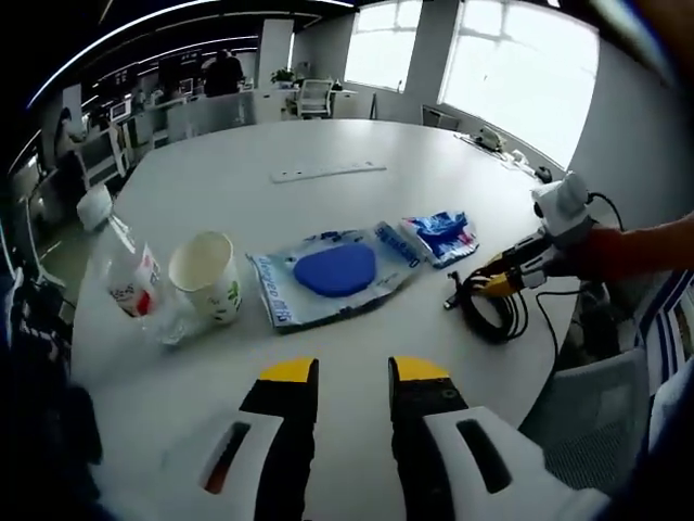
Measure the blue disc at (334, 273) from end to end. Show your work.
Physical size ~ 9.9 cm
Endpoints: (301, 283), (374, 262)
Apparent size = sqrt((374 - 301)**2 + (283 - 262)**2) = 76 px
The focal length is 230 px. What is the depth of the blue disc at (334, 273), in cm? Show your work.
Distance from the camera = focal length * physical size / apparent size = 230 * 9.9 / 76 = 30.0 cm
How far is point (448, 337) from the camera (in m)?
0.247
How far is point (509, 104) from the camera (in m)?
1.588
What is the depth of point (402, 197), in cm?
46.7
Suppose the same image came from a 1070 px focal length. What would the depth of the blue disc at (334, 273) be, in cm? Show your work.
Distance from the camera = focal length * physical size / apparent size = 1070 * 9.9 / 76 = 139.4 cm
